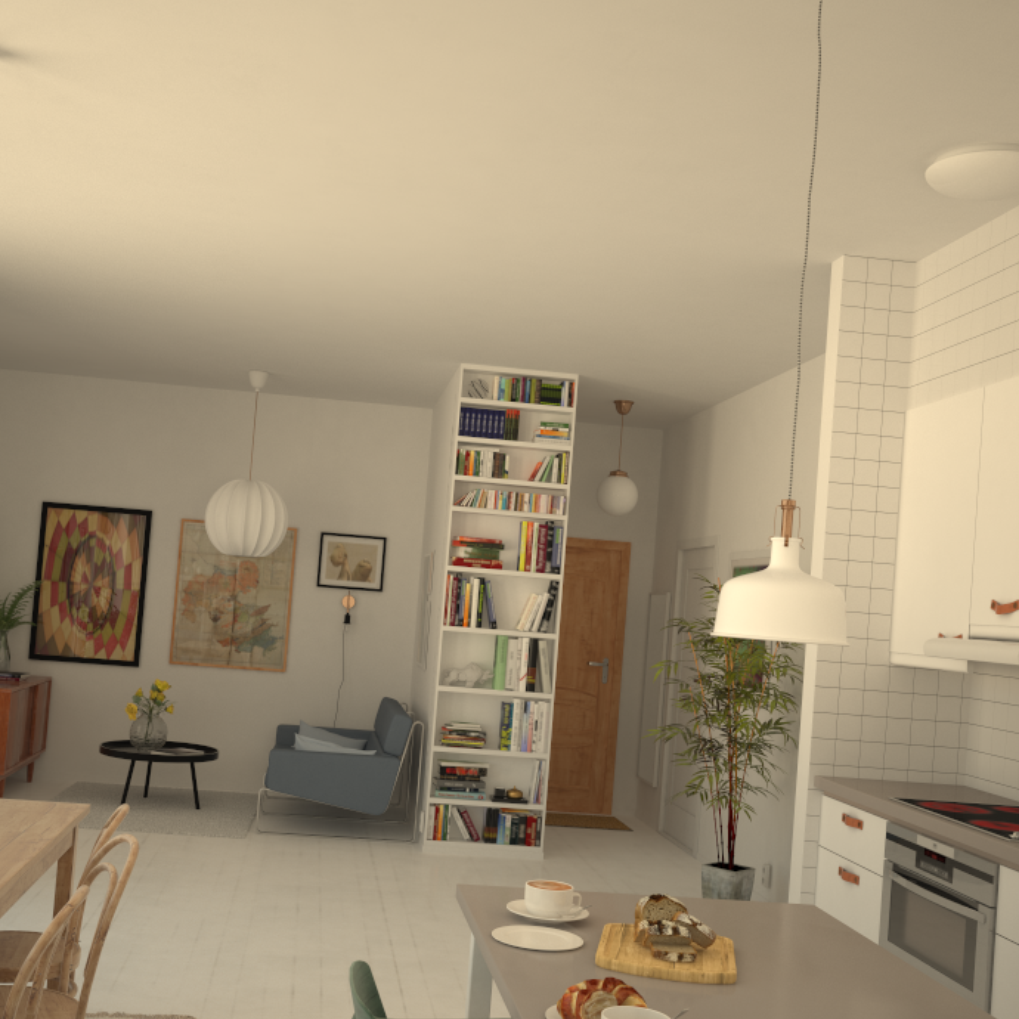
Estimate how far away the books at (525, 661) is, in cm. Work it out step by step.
Edges: (525, 638), (522, 691)
Physical size ≈ 31.8 cm
Apparent size = √((525 − 522)² + (691 − 638)²) = 53 px
Focal length ≈ 1310 px
Depth = focal length × physical size ÷ apparent size = 1310 × 31.8 ÷ 53 = 786.0 cm
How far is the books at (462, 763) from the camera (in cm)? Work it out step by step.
Edges: (438, 762), (487, 764)
Physical size ≈ 29.3 cm
Apparent size = √((487 − 438)² + (764 − 762)²) = 49 px
Depth = focal length × physical size ÷ apparent size = 1310 × 29.3 ÷ 49 = 783.3 cm
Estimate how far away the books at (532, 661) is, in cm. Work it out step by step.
Edges: (535, 638), (531, 692)
Physical size ≈ 32.7 cm
Apparent size = √((535 − 531)² + (692 − 638)²) = 54 px
Depth = focal length × physical size ÷ apparent size = 1310 × 32.7 ÷ 54 = 793.3 cm
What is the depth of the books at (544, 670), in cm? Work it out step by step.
Edges: (544, 640), (546, 693)
Physical size ≈ 32.4 cm
Apparent size = √((546 − 544)² + (693 − 640)²) = 53 px
Depth = focal length × physical size ÷ apparent size = 1310 × 32.4 ÷ 53 = 800.8 cm
